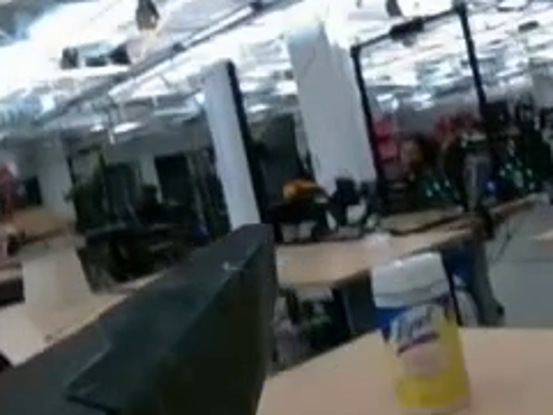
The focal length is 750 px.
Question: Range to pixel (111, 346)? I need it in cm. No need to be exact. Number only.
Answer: 7

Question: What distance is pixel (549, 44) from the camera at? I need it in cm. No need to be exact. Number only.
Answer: 492

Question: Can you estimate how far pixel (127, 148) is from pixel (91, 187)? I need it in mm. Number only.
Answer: 362

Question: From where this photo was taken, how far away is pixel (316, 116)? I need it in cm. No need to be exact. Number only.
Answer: 439

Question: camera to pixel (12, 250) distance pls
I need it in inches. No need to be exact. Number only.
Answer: 169

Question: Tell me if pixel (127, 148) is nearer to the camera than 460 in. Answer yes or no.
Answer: yes

